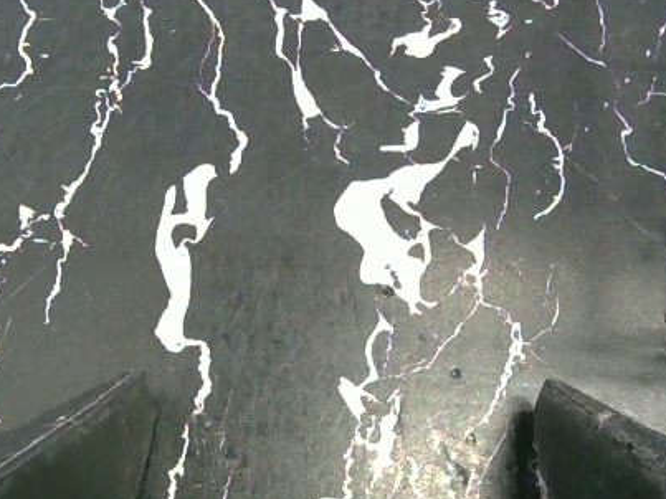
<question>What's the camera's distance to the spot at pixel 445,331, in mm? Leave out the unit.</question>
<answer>159</answer>
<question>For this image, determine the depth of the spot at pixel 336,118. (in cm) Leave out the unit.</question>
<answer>18.6</answer>
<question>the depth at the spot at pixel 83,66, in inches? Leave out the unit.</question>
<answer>7.6</answer>
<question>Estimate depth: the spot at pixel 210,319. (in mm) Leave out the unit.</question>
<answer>160</answer>
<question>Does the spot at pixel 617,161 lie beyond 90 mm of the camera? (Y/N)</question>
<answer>Y</answer>
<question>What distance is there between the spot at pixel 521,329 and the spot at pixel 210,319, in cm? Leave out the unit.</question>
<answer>7.7</answer>
